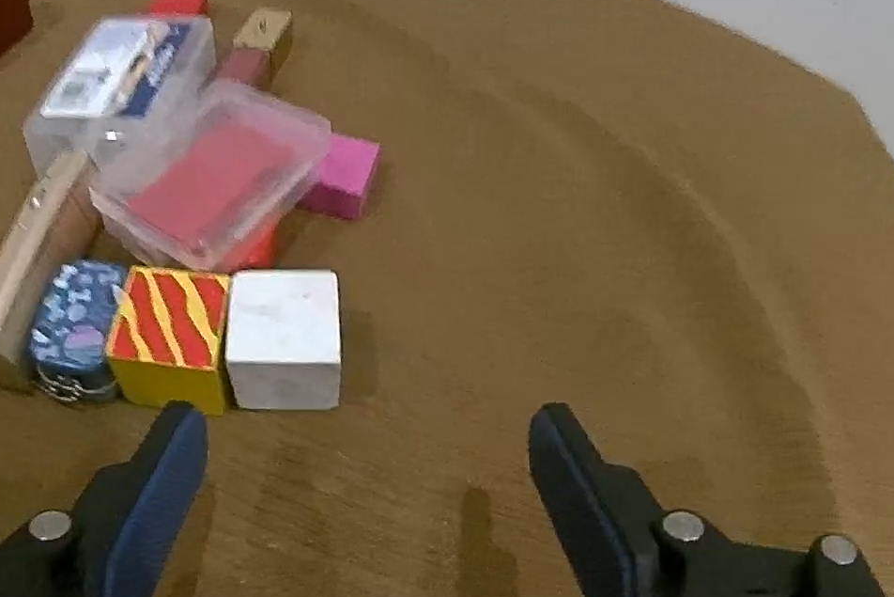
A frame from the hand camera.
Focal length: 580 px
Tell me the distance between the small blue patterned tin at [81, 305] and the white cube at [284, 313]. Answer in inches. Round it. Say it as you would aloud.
three inches
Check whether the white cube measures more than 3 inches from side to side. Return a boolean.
false
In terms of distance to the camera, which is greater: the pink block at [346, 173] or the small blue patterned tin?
the pink block
